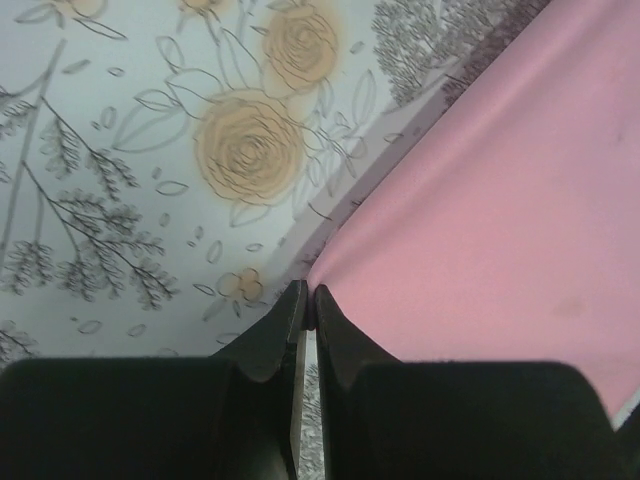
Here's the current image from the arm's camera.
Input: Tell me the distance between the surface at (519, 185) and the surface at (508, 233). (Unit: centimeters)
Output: 2.3 cm
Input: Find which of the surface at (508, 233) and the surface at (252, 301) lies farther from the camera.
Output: The surface at (508, 233)
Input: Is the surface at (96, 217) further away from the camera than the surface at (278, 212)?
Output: No
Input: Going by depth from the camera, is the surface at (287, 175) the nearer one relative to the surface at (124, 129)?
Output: No
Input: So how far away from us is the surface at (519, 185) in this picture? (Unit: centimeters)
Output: 18.2 cm
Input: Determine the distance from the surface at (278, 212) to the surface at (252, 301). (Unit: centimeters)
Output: 3.7 cm
